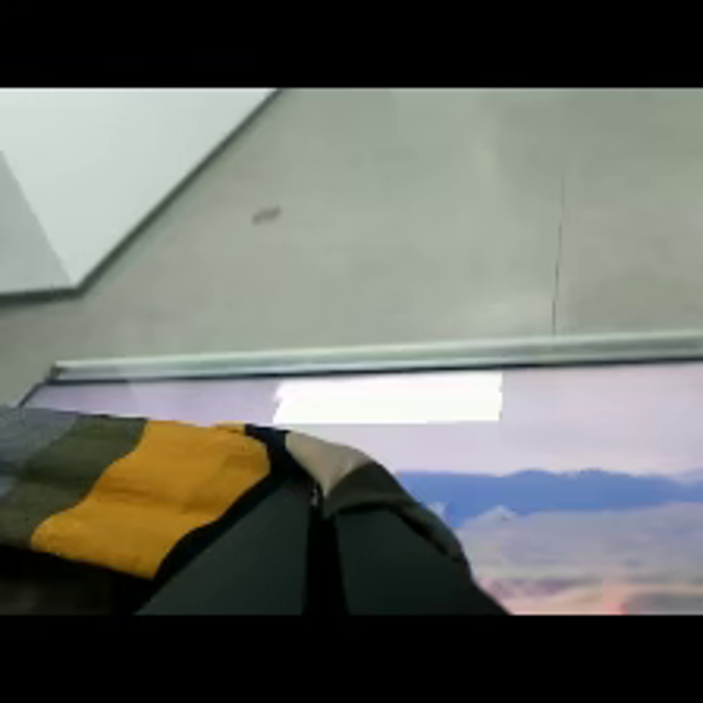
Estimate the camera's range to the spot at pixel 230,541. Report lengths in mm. Maybe 121 millimeters.
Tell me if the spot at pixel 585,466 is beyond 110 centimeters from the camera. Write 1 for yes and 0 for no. 0
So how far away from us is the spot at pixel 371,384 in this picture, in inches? 28.6 inches, roughly.
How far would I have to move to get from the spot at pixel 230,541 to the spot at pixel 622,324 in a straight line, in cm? Around 67.5 centimeters, point to point.
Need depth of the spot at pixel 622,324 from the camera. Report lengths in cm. I'd say 70.6 centimeters.
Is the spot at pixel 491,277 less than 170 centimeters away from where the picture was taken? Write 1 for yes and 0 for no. 1
